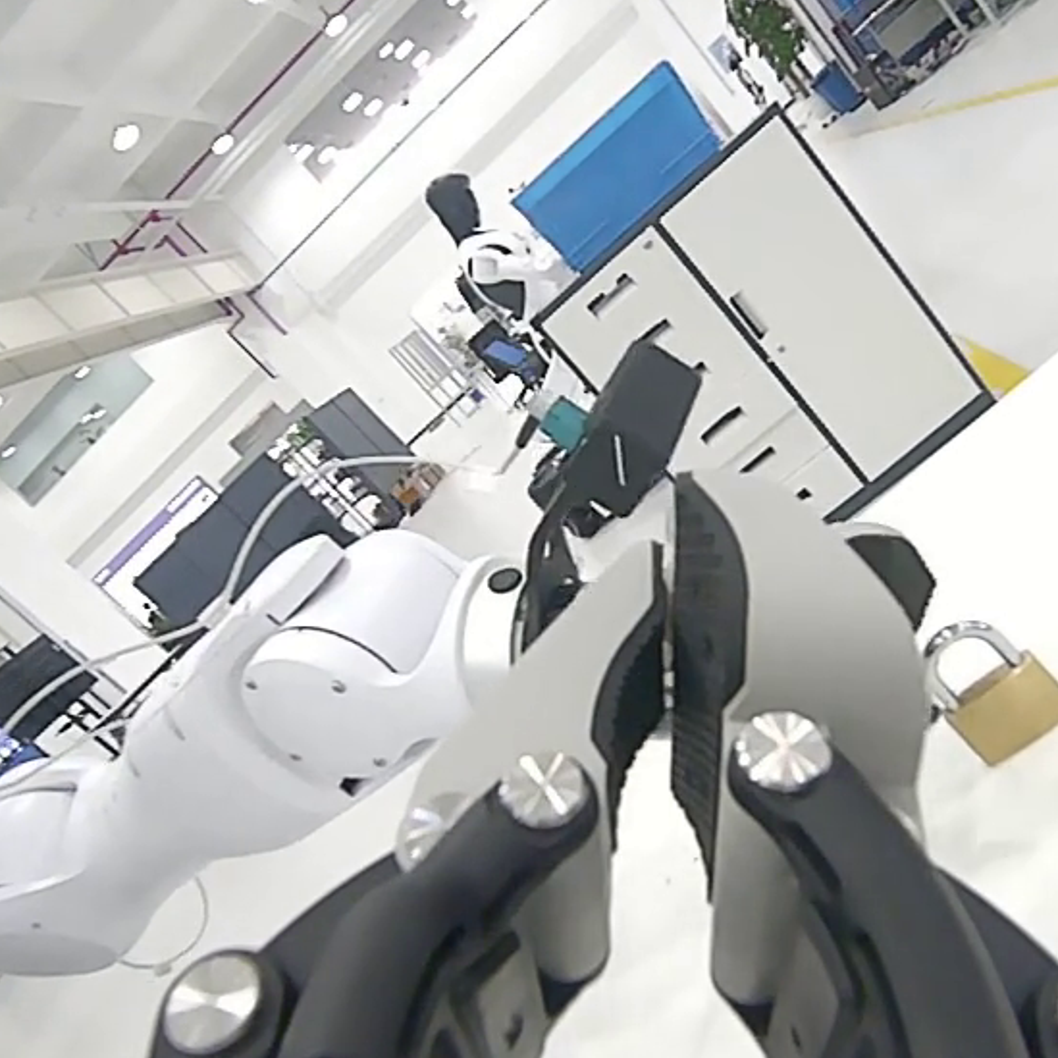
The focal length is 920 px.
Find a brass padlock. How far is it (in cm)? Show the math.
Position in the image: (1014, 704)
Opposite edges: (952, 725), (1025, 651)
Size in the image = √((1025 - 952)² + (725 - 651)²) = 104 px
Actual size ≈ 4.3 cm
Distance from the camera = focal length × actual size / size in the image = 920 × 4.3 / 104 = 38.0 cm
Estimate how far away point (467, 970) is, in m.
0.084
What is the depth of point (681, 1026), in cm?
40.6
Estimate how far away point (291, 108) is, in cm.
652.2
